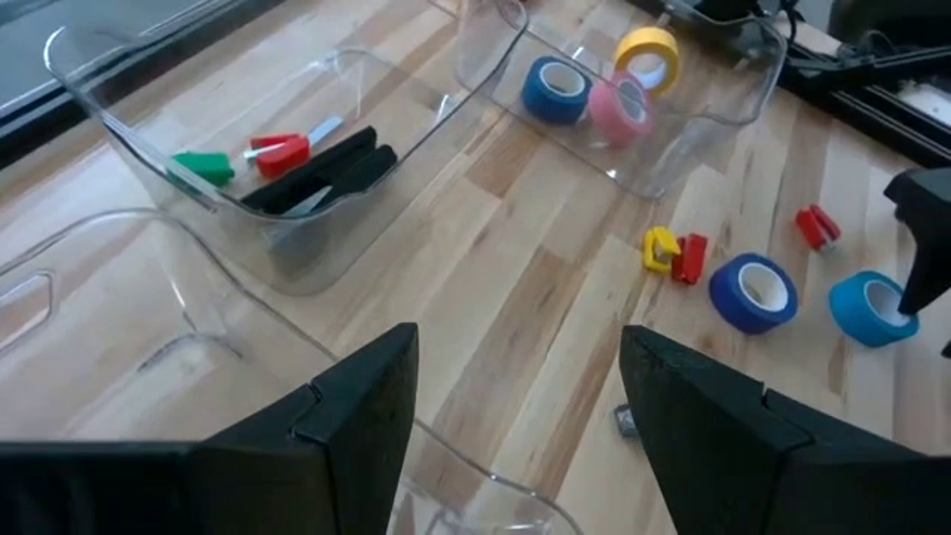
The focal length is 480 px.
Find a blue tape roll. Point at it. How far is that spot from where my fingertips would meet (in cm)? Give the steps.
Where the fingertips would meet: pixel (523, 356), depth ≈ 11.0 cm
Blue tape roll: pixel (867, 294), depth ≈ 41.5 cm
Ahead = object depth − fingertip depth = 41.5 − 11.0 = 30.5 cm
Right of the fingertips ≈ 32.8 cm
Down from the fingertips ≈ 0.1 cm
Distance = √(ahead² + right² + down²) = √(30.5² + 32.8² + 0.1²) = 44.8 cm
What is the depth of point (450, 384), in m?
0.314
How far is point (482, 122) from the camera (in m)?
0.434
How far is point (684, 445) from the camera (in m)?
0.081
